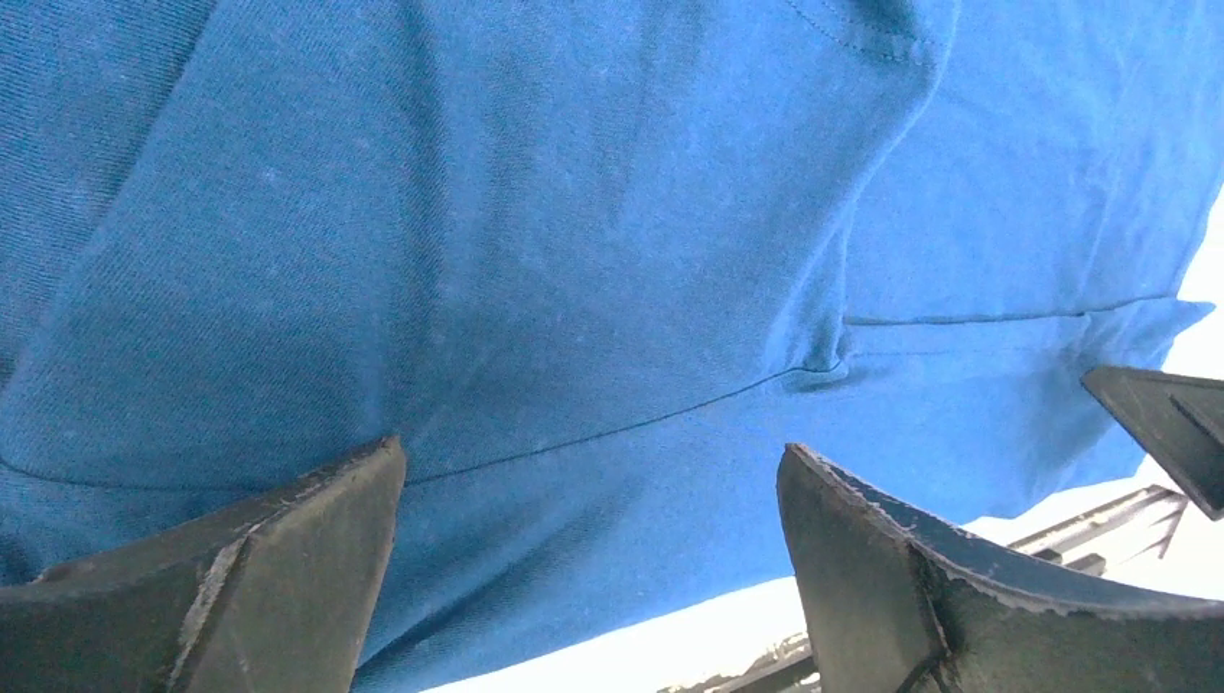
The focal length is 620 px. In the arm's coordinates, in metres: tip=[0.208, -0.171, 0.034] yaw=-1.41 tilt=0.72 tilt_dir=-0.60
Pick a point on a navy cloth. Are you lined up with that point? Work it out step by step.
Navy cloth: pixel (609, 244)
Going straight down, the gripper lands at: (547, 417)
Gap right in the image ≈ 0.018 m
Gap up in the image ≈ 0.045 m
Image right, in the arm's axes = (cos(yaw), sin(yaw)) = (cos(-1.41), sin(-1.41)) = (0.160, -0.987)
Image up, in the arm's axes = (-sin(yaw), cos(yaw)) = (0.987, 0.160)
Move = gap right × image right + gap up × image up = 0.018 × (0.160, -0.987) + 0.045 × (0.987, 0.160) = (0.047, -0.011) m
Goal = tip + move = (0.208, -0.171) + (0.047, -0.011) = (0.255, -0.182) m
Length of the move = √(0.047² + (-0.011)²) = 0.048 m
Lined up (within 0.02 m)? 0.048 ≥ 0.02, so no
